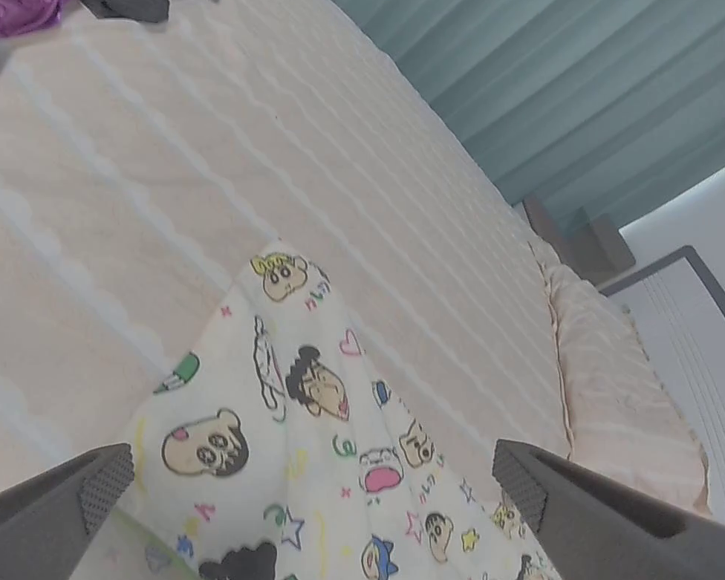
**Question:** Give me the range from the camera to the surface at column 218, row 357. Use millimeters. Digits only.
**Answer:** 231

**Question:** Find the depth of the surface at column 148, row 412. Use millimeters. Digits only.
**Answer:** 187

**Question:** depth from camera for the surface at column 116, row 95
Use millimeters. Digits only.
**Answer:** 256

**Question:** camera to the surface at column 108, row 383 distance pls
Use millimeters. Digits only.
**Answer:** 178

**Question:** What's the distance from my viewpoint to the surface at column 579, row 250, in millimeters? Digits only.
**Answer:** 1470

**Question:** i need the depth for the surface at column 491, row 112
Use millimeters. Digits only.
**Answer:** 1311

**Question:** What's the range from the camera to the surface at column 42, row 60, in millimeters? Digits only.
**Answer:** 210

